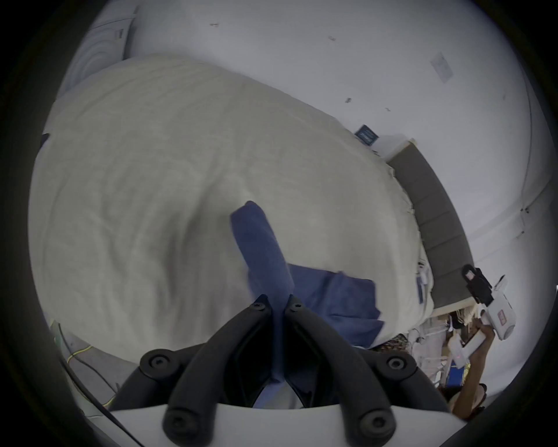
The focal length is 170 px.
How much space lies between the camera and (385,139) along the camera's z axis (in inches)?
40.45

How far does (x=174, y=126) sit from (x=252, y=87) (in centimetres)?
52.6

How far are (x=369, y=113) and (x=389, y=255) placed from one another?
39.10 inches

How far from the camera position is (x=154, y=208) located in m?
0.217

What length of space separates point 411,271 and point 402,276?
120 mm

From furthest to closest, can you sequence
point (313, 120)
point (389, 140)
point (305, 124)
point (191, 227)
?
point (389, 140) > point (313, 120) > point (305, 124) > point (191, 227)

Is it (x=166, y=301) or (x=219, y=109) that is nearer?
(x=166, y=301)

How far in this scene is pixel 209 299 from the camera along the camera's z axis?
21.2 centimetres

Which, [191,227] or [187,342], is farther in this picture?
[191,227]

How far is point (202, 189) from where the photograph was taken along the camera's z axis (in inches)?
10.85

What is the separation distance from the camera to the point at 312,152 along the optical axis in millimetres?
522

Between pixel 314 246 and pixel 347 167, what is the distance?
0.427 m

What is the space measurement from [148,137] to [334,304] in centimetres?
53.7

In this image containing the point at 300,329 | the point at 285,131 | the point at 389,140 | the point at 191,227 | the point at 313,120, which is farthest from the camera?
the point at 389,140

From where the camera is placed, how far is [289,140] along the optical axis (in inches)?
19.00

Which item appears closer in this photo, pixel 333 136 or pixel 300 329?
pixel 300 329

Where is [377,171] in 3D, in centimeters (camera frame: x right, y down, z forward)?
(55.4, -29.6, 79.9)

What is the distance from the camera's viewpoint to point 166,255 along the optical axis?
0.669ft

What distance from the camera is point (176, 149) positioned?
27.6cm

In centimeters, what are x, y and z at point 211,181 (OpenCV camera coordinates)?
(-13.0, -8.1, 29.0)

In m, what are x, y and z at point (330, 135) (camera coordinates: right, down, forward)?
(0.241, -0.421, 0.691)

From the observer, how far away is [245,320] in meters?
0.075

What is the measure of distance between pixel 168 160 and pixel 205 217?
14.6cm
